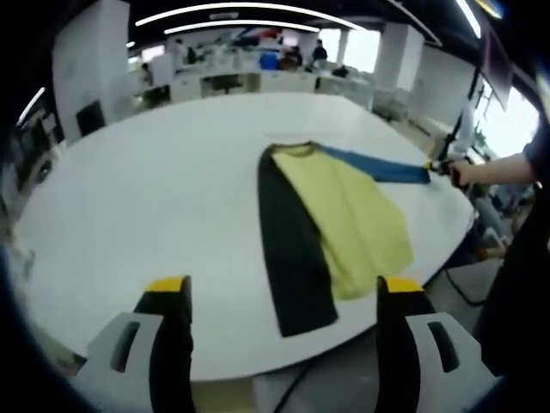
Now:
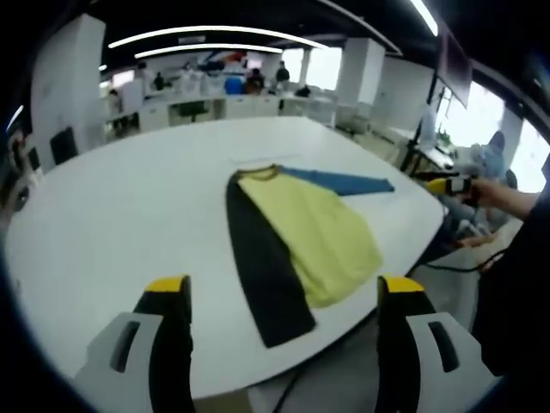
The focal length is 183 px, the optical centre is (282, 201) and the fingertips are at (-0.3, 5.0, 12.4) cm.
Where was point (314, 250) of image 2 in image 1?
[346, 237]
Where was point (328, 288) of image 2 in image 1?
[356, 280]
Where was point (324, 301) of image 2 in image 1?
[350, 293]
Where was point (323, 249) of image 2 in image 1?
[355, 236]
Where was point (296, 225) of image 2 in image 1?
[329, 208]
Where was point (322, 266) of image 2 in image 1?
[352, 255]
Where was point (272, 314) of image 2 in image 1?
[294, 301]
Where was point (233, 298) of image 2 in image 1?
[255, 279]
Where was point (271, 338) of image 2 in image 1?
[288, 327]
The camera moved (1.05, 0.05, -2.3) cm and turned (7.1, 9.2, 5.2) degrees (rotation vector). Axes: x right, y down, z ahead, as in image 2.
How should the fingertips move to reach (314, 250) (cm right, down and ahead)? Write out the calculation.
Match in image 1: (346, 237)
Lens distortion: small
Corrected for the turn = (346, 237) rotated by (-7.1, -9.2, -5.2) degrees = (320, 254)
Disparity in x = 320 - 314 = 6 px, too small to triangulate
Depth ~ 35.0 cm
Right of the camera ~ 6.4 cm
Down from the camera ~ 9.7 cm
From the fingertips = (right, down, depth) - fingertips = (6.4, 9.7, 35.0) - (-0.3, 5.0, 12.4) = (6.7, 4.7, 22.6) cm
Between the fingers? no
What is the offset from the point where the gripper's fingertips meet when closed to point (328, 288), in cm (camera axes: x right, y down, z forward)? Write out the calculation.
Match in image 1: (356, 280)
Lens distortion: too large to triangulate
Depth ~ 28.9 cm
Right of the camera ~ 8.1 cm
Down from the camera ~ 15.3 cm
From the fingertips = (right, down, depth) - fingertips = (8.1, 15.3, 28.9) - (-0.3, 5.0, 12.4) = (8.4, 10.3, 16.5) cm
Between the fingers? no
